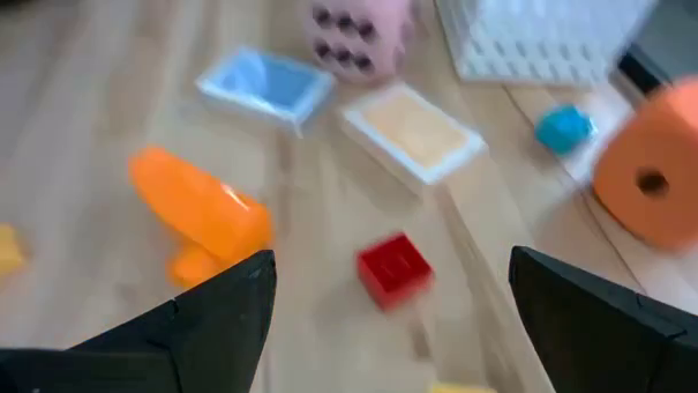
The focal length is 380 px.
**lateral delta fingertips to the blue card at <267, 82>
Round it.**
Left by 9 centimeters.

**How far is the blue card at <267, 82> in front of your fingers, counting only the gripper's forward direction? Round it.**
22 centimeters.

